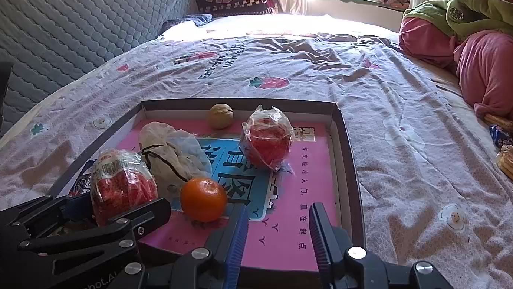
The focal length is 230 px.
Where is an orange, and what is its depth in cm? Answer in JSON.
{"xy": [203, 199], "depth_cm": 15.9}
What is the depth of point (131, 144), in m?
0.265
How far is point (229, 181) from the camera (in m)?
0.213
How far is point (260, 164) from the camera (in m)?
0.207
